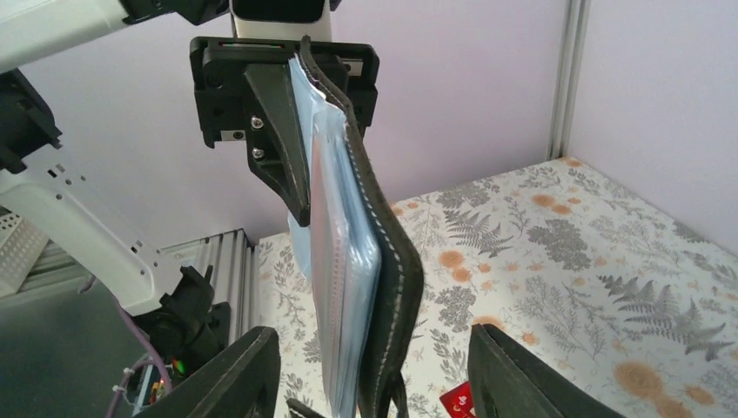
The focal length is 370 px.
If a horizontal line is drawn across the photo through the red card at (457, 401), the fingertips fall above it.
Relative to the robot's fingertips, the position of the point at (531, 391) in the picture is lower.
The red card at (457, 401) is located 40 centimetres from the end effector's fingertips.
